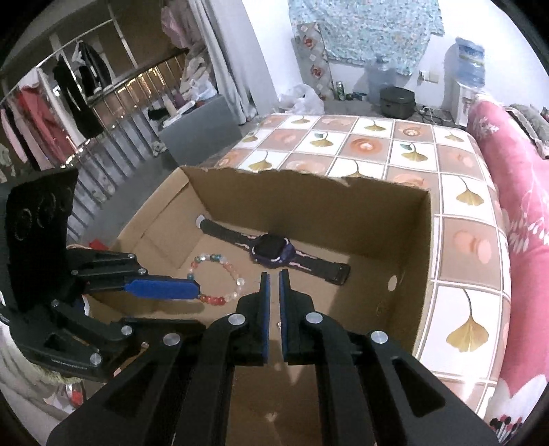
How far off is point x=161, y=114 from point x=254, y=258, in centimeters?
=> around 191 centimeters
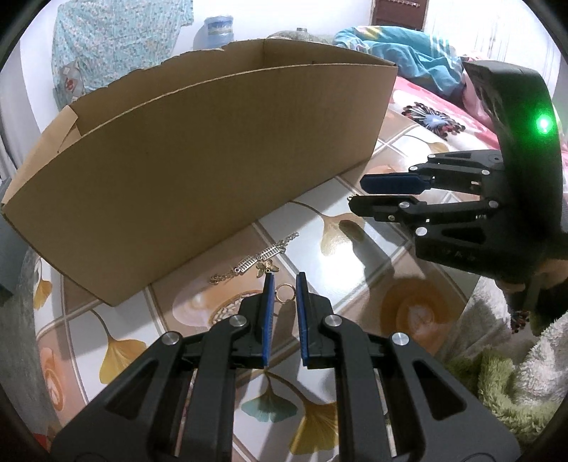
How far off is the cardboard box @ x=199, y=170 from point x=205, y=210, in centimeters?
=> around 3 centimeters
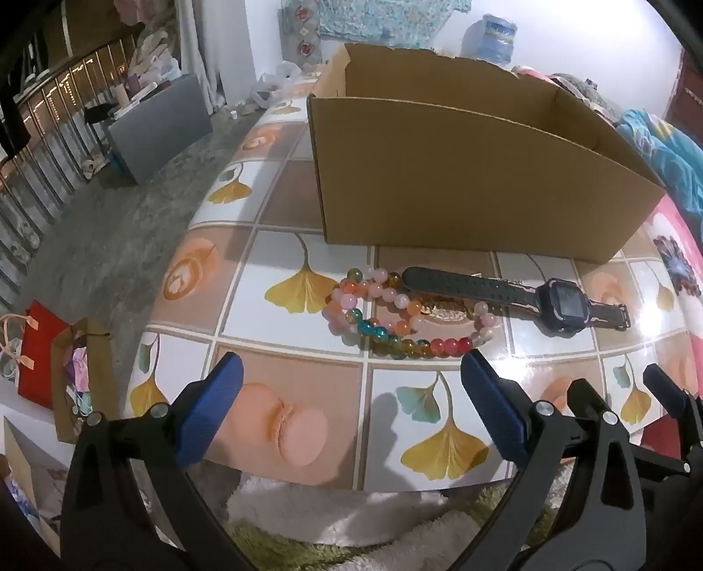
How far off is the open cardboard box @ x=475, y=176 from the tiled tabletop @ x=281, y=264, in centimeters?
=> around 14 centimeters
